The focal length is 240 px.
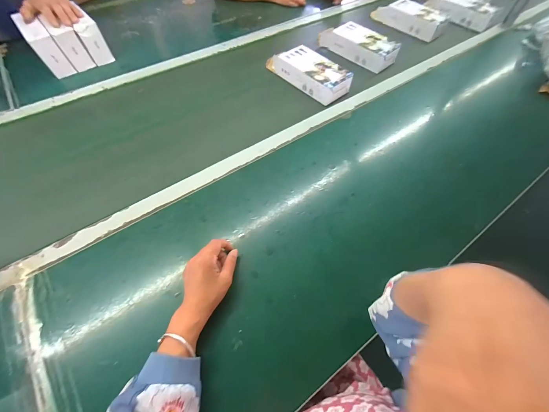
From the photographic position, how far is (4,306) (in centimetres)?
36.5

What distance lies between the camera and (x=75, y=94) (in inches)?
25.78

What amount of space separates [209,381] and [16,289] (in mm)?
342

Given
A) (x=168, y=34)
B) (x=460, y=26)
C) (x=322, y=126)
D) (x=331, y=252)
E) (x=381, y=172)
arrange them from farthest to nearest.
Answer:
(x=168, y=34) > (x=460, y=26) > (x=322, y=126) > (x=381, y=172) > (x=331, y=252)

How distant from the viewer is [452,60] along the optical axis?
2.625ft

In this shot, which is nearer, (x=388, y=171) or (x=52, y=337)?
(x=52, y=337)

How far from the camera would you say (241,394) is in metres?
0.322

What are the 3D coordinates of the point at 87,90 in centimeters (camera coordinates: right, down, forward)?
(-52.3, -32.4, 66.4)

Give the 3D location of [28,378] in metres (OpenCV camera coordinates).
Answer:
(-0.339, 0.237, 0.326)

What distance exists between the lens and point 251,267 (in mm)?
415

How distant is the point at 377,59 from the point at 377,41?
0.205ft

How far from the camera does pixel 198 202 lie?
46.1 centimetres

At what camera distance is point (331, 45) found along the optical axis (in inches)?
30.48

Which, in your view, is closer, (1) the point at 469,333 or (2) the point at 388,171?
(1) the point at 469,333

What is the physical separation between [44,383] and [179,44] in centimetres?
122.2

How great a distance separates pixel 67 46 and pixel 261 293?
843 mm

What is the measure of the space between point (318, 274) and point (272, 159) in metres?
0.270

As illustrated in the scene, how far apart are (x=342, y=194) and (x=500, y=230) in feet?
4.013

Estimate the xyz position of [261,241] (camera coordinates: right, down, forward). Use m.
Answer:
(-0.024, 0.066, 0.440)

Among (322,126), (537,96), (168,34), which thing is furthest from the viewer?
(168,34)

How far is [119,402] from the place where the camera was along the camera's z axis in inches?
10.69

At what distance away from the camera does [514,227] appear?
1.186 meters

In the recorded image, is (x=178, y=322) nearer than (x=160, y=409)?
No
